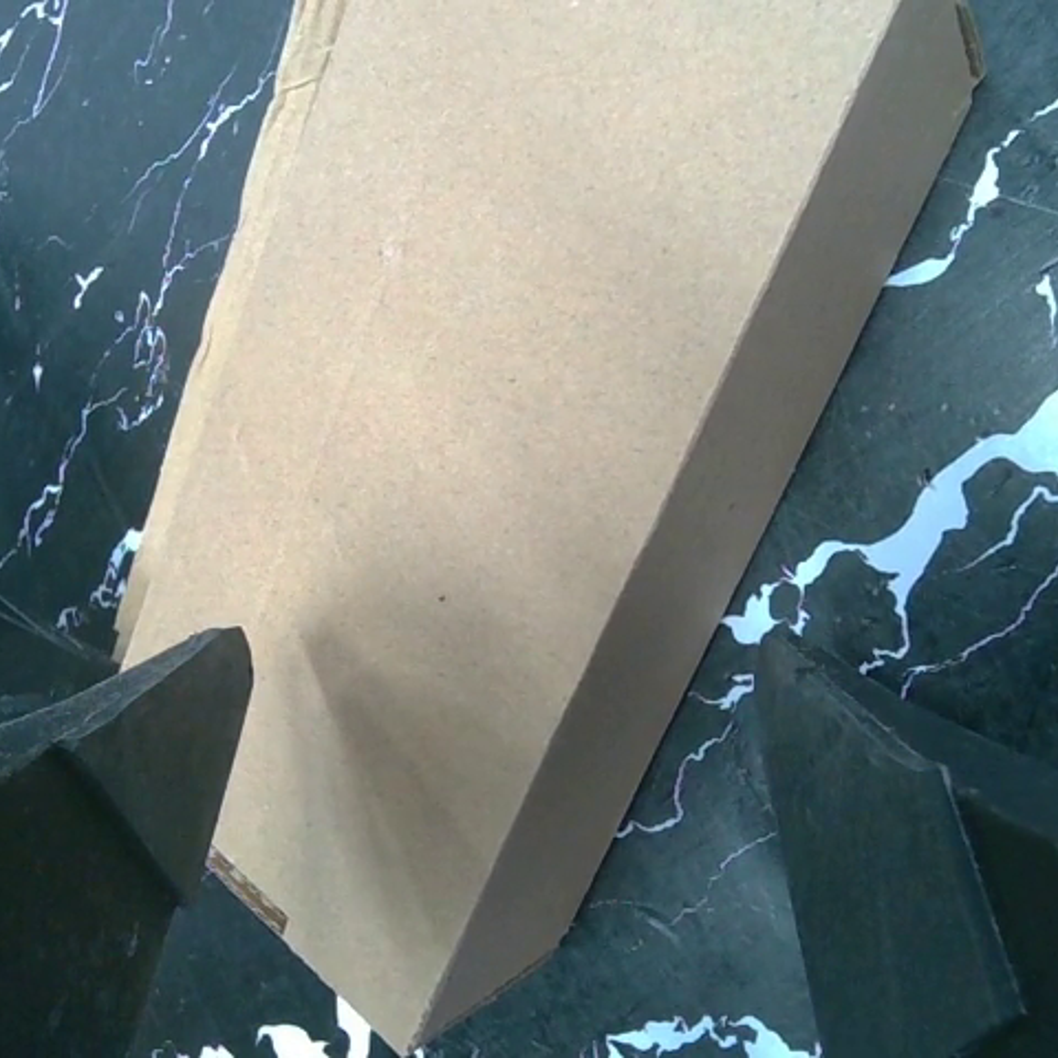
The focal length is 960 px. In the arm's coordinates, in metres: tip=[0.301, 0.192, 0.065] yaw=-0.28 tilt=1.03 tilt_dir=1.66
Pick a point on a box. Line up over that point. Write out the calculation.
Box: pixel (585, 199)
Spot straight below the gripper: (493, 651)
Offset right in the image ≈ 0.020 m
Offset up in the image ≈ 0.066 m
Image right, in the arm's axes = (cos(yaw), sin(yaw)) = (cos(-0.28), sin(-0.28)) = (0.961, -0.276)
Image up, in the arm's axes = (-sin(yaw), cos(yaw)) = (0.276, 0.961)
Move = offset right · image right + offset up · image up = 0.020 · (0.961, -0.276) + 0.066 · (0.276, 0.961) = (0.037, 0.058) m
New position = tip + move = (0.301, 0.192) + (0.037, 0.058) = (0.338, 0.250) m
Length of the move = √(0.037² + 0.058²) = 0.069 m
Lined up before the move (within 0.02 m)? 0.069 ≥ 0.02, so no
